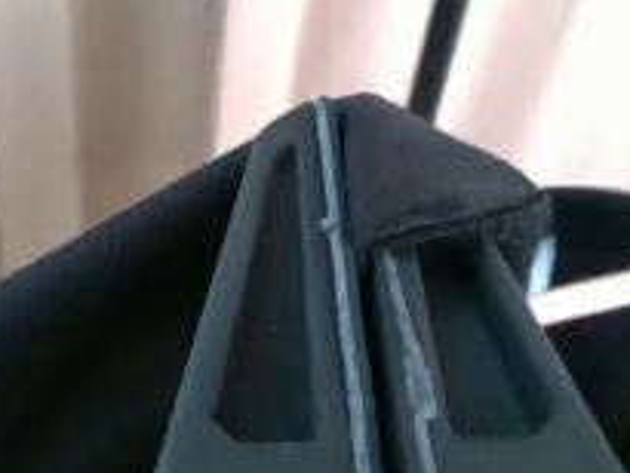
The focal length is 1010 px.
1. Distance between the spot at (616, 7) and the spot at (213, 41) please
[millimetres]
515mm
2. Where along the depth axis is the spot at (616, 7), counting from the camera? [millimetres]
1085mm
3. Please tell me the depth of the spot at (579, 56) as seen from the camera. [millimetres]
1113mm
